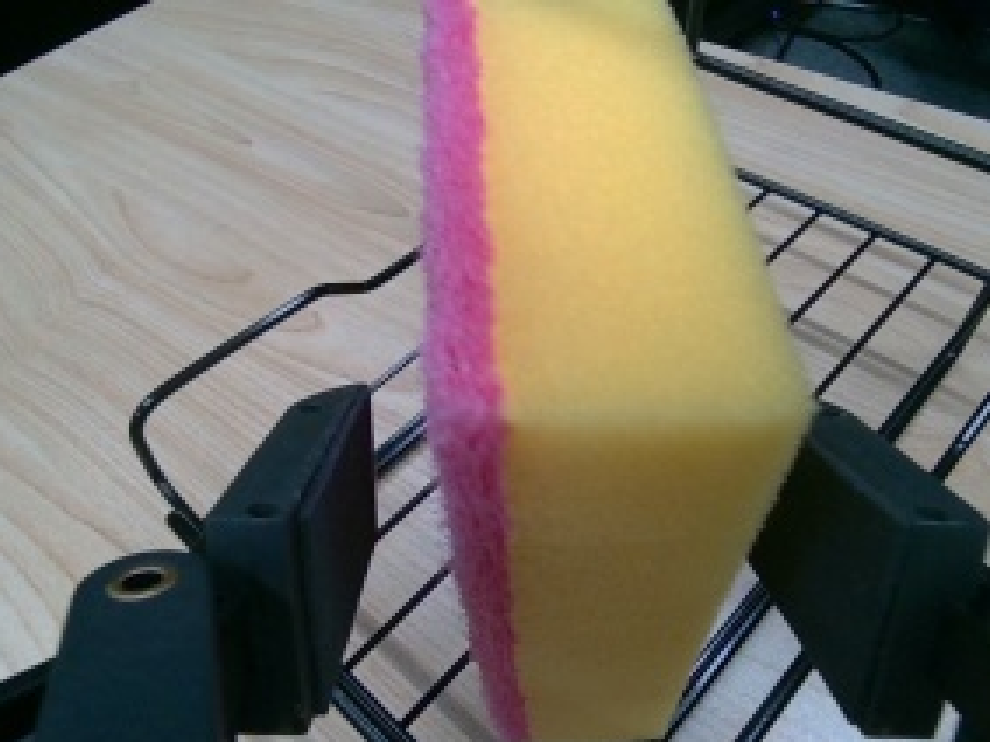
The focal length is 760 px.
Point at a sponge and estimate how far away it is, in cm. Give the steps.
Pixel: (617, 351)
Edge pixels: (425, 372), (799, 372)
Apparent size = 799 - 425 = 374 px
Actual size: about 2.7 cm
Distance from the camera = focal length * actual size / apparent size = 760 * 2.7 / 374 = 5.5 cm
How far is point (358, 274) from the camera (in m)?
0.28
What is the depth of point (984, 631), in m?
0.07
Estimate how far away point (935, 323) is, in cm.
24.2
